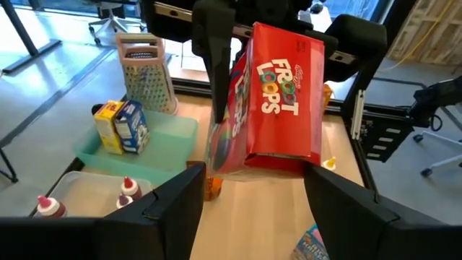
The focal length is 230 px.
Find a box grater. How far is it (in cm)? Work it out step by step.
Location: (148, 80)
Edge pixels: (124, 78), (168, 69)
Size in pixels = sqrt((168 - 124)^2 + (78 - 69)^2) = 45 px
True size ≈ 11.9 cm
Distance from the camera = focal length * true size / size in pixels = 230 * 11.9 / 45 = 60.8 cm
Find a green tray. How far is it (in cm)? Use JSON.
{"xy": [177, 136], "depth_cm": 67.0}
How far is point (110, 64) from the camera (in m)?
2.55
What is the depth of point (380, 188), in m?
1.59
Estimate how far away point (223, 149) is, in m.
0.14
